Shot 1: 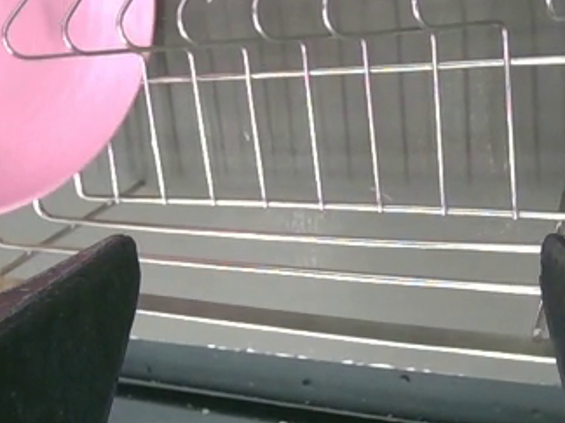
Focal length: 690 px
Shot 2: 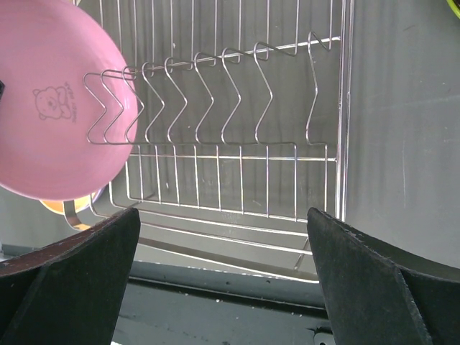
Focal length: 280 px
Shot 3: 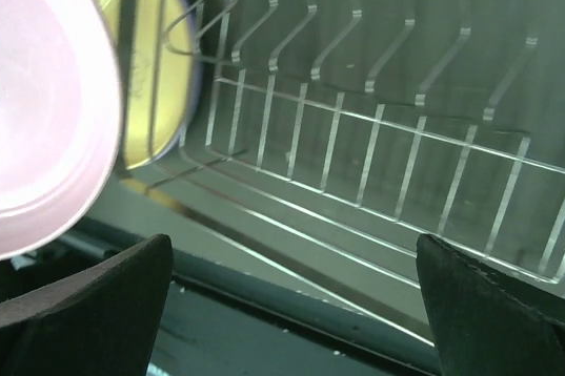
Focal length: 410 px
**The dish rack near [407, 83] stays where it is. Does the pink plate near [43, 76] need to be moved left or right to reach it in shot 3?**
right

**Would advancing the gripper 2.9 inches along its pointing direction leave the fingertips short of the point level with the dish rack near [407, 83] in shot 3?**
yes

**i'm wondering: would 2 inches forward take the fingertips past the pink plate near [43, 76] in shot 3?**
no

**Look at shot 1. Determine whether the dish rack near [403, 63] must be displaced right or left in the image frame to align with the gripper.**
left

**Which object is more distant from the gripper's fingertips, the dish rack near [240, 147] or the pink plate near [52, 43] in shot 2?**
the pink plate

